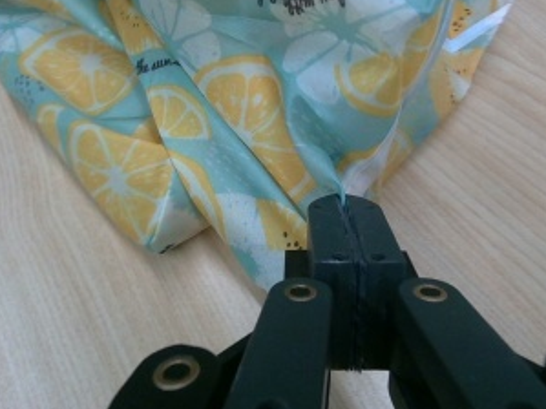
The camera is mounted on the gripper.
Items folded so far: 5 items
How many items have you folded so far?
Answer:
5 items
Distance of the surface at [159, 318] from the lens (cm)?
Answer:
roughly 13.4cm
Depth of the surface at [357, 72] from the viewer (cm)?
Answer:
roughly 13.3cm
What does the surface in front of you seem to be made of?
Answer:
It seems to be made of light wood or a wood-look material.
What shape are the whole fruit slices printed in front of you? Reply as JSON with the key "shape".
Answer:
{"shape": "round"}
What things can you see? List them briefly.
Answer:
Patterned fabric, black gripper, wood-grain surface
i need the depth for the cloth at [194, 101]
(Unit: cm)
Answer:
roughly 14.7cm
